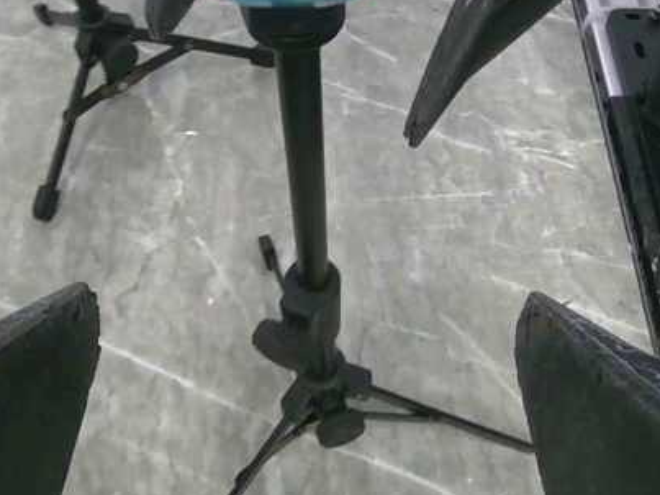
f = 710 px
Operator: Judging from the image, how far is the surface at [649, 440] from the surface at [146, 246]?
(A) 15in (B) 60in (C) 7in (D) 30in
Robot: A
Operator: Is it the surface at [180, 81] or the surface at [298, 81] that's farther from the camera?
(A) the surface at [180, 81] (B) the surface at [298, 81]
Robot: A
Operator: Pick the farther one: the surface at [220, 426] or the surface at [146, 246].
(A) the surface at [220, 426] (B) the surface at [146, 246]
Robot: B
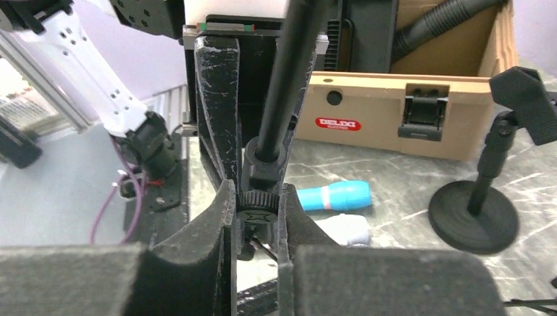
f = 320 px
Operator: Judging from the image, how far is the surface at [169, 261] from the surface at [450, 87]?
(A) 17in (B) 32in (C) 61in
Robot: A
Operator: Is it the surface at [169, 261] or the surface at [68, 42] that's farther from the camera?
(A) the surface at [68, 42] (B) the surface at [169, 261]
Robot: A
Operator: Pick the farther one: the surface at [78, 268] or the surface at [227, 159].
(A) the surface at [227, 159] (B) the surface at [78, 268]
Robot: A
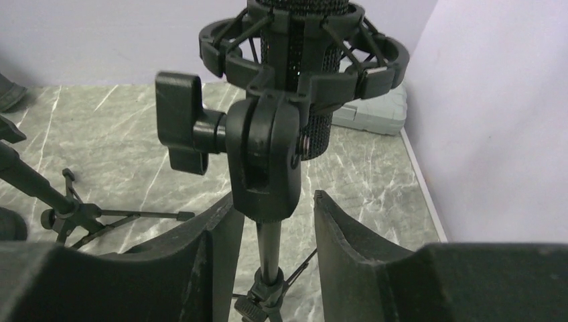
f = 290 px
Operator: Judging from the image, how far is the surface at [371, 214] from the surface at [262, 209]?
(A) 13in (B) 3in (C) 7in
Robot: A
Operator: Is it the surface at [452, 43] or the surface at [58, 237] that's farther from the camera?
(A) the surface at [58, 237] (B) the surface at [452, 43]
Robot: B
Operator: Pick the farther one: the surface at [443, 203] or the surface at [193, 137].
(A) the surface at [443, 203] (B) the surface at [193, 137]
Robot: A
